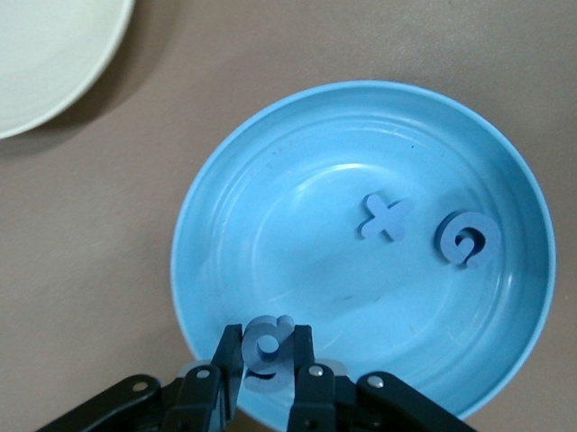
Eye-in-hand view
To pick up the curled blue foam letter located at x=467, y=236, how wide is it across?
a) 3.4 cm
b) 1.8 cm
a) 3.4 cm

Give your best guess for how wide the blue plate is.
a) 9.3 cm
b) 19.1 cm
b) 19.1 cm

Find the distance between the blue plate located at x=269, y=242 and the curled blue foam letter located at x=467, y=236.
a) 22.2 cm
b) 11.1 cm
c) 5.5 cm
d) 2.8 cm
b) 11.1 cm

